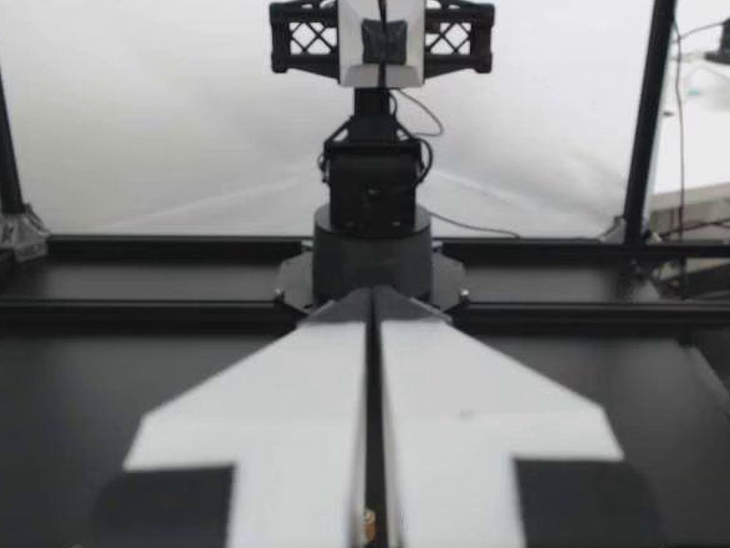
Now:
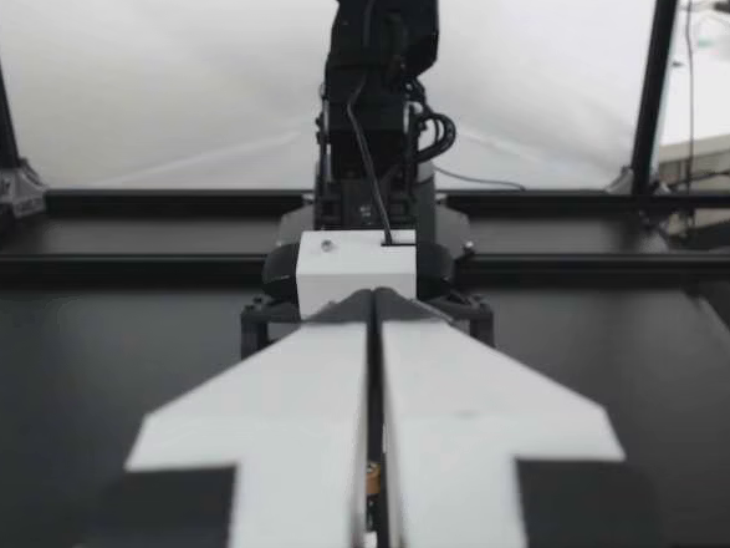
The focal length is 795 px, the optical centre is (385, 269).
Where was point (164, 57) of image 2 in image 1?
[168, 107]
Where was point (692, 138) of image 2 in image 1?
[682, 188]
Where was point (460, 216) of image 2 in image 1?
[456, 264]
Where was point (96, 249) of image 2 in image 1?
[97, 294]
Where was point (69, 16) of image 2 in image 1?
[75, 67]
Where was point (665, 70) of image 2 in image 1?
[657, 119]
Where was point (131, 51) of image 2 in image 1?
[135, 101]
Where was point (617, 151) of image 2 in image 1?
[609, 200]
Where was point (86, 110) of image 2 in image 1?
[90, 157]
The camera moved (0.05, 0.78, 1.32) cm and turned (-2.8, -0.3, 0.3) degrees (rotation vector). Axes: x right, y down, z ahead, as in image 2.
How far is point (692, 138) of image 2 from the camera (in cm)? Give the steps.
In image 1: (682, 188)
Lens distortion: small
With the camera's turn undone = (682, 188) rotated by (2.8, 0.3, -0.3) degrees = (688, 147)
Disparity in y = 147 - 138 = 9 px, too small to triangulate
Depth by eye ~ 101.2 cm
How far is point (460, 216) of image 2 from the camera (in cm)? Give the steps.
In image 1: (456, 264)
Lens distortion: small
With the camera's turn undone = (456, 264) rotated by (2.8, 0.3, -0.3) degrees = (460, 225)
Disparity in y = 225 - 216 = 9 px, too small to triangulate
Depth by eye ~ 83.7 cm
